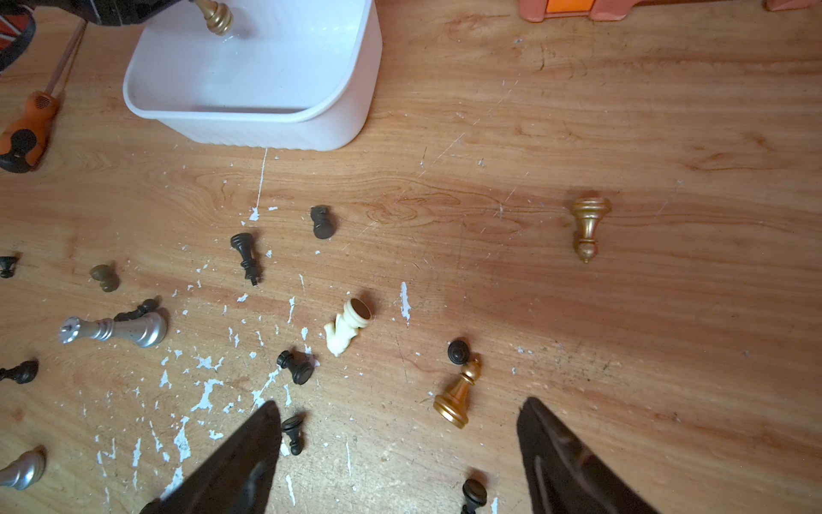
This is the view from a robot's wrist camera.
Query: Which side of the gold pawn at pixel (589, 209) is the small black pawn at pixel (301, 370) on, left or right?
Result: Left.
Query: Suppose someone at the camera is told the gold pawn at pixel (589, 209) is leftward of the small black pawn at pixel (301, 370). Were they told the truth?
Result: No.
